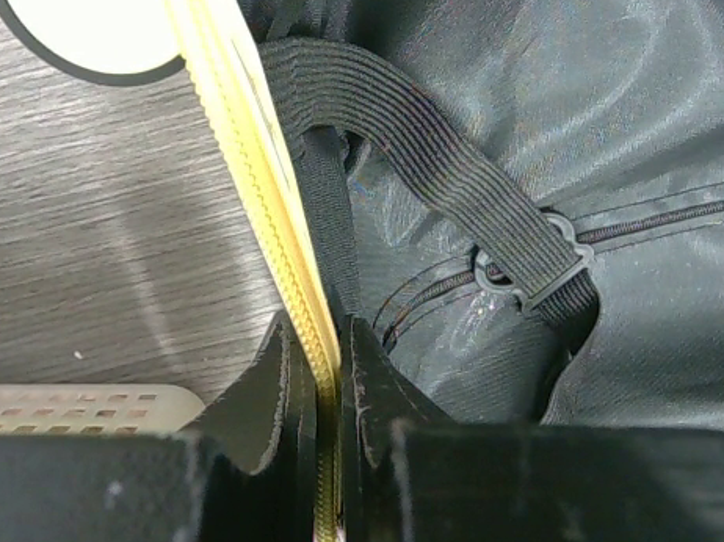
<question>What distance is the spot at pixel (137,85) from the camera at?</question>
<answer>19.5 cm</answer>
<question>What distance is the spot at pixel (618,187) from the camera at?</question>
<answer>21.6 cm</answer>
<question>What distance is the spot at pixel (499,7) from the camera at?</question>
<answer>19.1 cm</answer>
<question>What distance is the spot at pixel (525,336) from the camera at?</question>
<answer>23.3 cm</answer>
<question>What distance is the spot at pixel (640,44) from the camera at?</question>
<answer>19.8 cm</answer>
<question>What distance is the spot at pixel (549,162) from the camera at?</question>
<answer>20.8 cm</answer>
